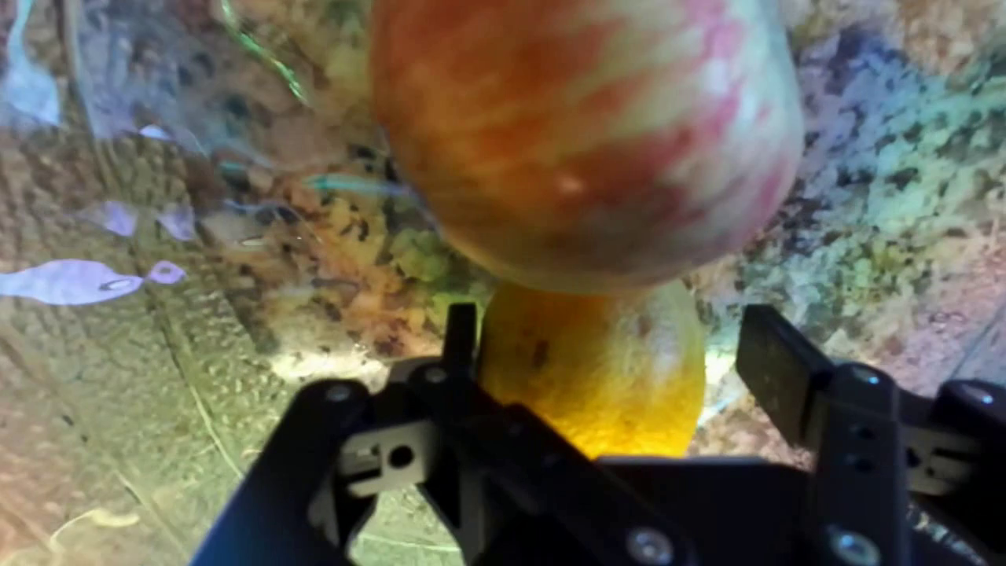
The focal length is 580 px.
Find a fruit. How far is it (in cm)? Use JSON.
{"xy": [592, 120], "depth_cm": 7.4}
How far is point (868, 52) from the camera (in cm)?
15.9
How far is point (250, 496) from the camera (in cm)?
8.5
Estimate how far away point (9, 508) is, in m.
0.206
